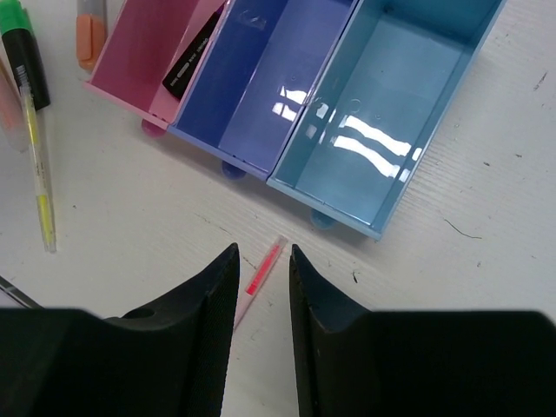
Camera distance of point (108,168) in inches?

Around 12.3 inches.

The thin pink-red pen seen at (261,276) is how far from point (486,197) in inches?

About 7.1 inches apart.

5 inches: is the thin pink-red pen seen at (261,276) farther than that from the camera? Return a boolean.

True

